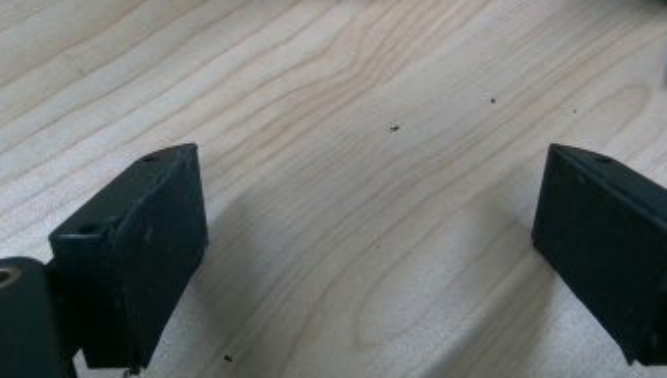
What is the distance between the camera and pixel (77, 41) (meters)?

0.125 m

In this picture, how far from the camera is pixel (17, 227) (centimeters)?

10.4 cm

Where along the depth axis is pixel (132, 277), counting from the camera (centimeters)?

6.9 cm

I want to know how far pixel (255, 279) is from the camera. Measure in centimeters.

9.8 cm

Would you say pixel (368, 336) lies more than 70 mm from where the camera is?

yes

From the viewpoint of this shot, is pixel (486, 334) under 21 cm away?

yes

